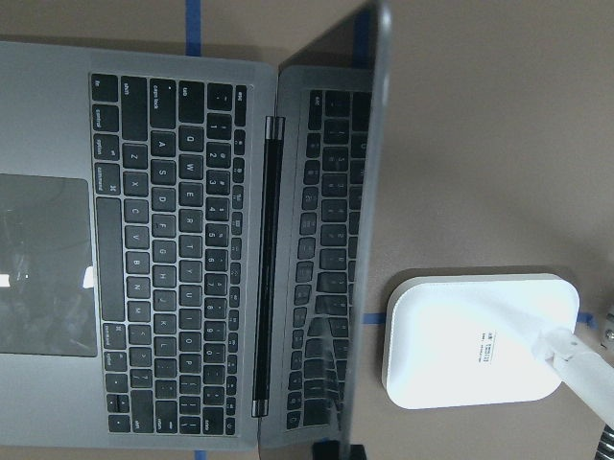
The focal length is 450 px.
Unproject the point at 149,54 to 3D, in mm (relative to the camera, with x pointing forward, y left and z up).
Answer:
(297, 105, 119)

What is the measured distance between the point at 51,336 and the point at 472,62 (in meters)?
0.378

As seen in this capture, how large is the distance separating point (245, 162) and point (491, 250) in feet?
0.714

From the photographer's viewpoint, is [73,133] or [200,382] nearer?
[73,133]

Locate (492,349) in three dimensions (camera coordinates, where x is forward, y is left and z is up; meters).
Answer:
(0.388, -0.162, -0.103)

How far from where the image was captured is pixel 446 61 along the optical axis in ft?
1.079

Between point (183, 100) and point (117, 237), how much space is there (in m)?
0.110

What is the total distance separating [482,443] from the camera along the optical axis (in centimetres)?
42.9

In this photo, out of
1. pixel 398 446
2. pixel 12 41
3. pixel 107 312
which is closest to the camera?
pixel 12 41

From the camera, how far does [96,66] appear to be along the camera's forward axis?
294 mm

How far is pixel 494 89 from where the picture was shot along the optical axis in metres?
0.340

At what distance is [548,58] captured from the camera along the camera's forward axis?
1.114 ft

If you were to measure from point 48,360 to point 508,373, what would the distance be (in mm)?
384

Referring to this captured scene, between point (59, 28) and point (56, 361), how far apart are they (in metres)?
0.241

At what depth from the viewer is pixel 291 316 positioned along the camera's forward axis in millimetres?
350

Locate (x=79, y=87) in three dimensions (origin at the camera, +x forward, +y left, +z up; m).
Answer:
(0.296, 0.152, 0.096)

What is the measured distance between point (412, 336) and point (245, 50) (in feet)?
0.849

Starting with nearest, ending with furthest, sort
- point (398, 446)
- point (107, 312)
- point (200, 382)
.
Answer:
point (107, 312) → point (200, 382) → point (398, 446)

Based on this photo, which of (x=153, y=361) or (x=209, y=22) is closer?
(x=209, y=22)

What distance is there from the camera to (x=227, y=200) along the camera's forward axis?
1.075ft

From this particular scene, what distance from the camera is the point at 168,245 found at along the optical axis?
13.00 inches

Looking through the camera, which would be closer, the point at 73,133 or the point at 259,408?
the point at 73,133

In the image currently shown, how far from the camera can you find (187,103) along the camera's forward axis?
12.07 inches
